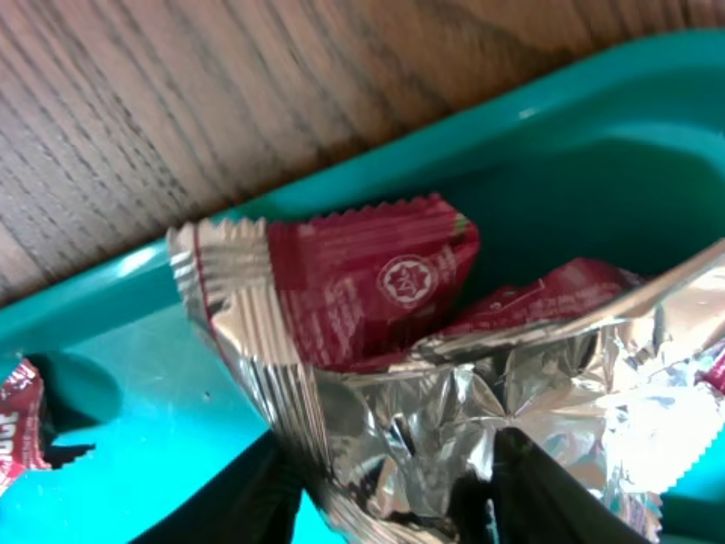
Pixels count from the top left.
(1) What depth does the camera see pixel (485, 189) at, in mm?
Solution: 95mm from the camera.
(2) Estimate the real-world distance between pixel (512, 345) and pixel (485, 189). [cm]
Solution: Roughly 3.3cm in a straight line.
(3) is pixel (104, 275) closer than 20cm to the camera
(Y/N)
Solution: Y.
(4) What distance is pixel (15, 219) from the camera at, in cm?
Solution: That's 11.1cm.
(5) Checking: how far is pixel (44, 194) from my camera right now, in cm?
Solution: Looks like 10.7cm.
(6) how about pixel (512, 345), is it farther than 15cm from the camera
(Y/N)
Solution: N.
